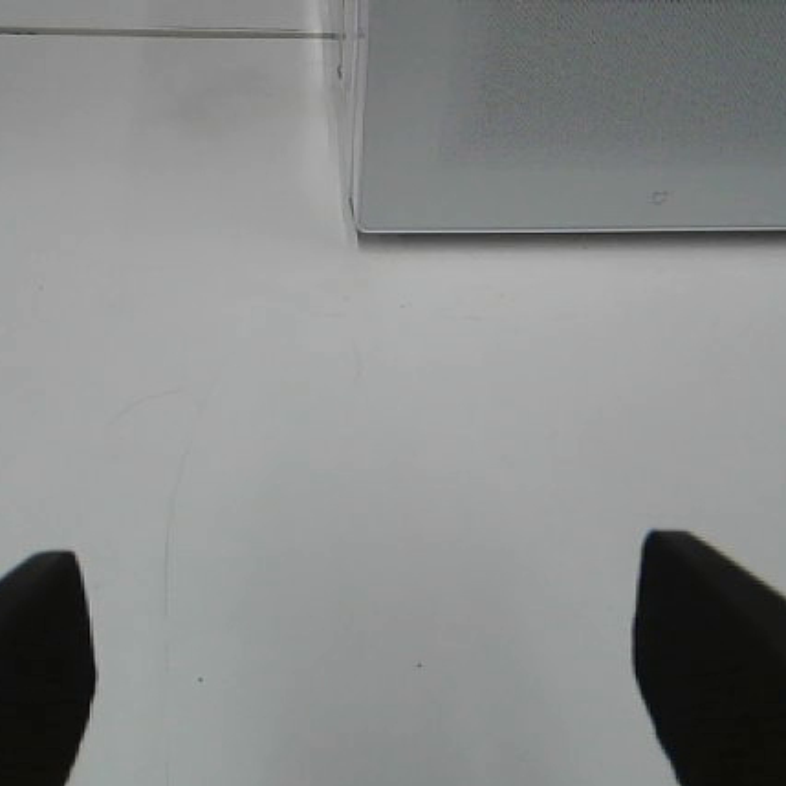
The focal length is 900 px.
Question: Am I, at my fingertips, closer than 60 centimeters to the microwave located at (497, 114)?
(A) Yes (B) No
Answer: (A) Yes

